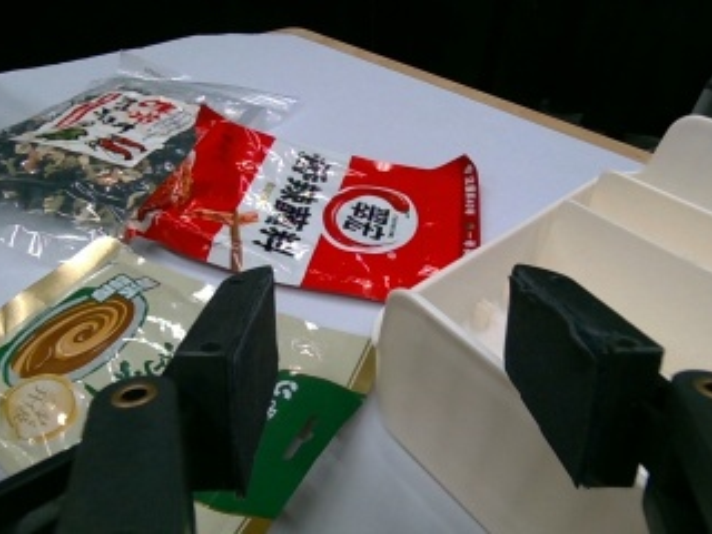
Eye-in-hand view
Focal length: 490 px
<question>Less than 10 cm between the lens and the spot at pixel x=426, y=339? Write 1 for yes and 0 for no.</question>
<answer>0</answer>
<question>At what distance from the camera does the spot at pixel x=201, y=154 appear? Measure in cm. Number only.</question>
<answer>32.3</answer>
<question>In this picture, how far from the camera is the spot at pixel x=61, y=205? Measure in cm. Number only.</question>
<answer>30.1</answer>
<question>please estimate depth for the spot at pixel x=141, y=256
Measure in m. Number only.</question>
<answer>0.292</answer>
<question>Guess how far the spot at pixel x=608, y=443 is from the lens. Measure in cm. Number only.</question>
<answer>7.1</answer>
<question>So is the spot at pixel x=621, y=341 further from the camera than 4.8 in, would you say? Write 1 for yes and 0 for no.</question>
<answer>0</answer>
